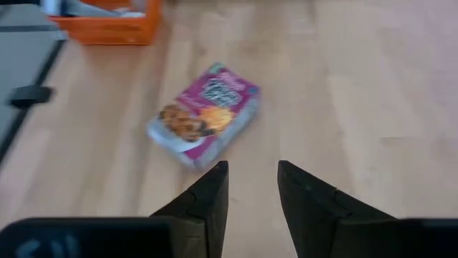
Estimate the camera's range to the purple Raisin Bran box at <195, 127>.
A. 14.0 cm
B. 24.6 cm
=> B. 24.6 cm
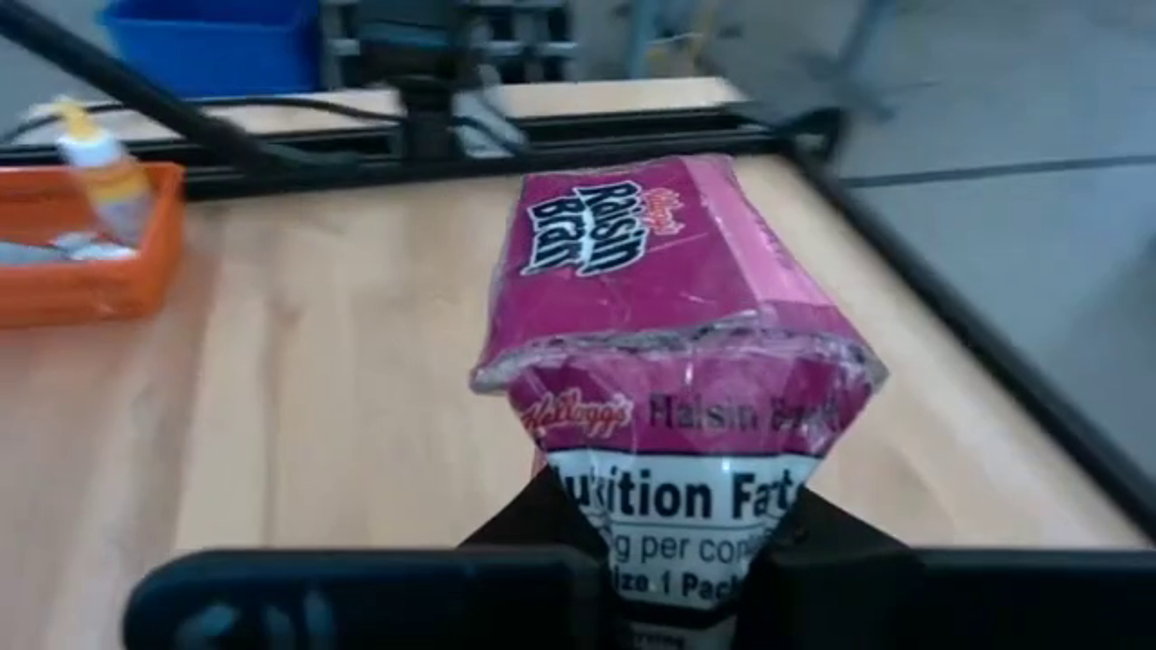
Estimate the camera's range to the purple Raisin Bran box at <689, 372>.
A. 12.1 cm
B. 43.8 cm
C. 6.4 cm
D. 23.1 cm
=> C. 6.4 cm
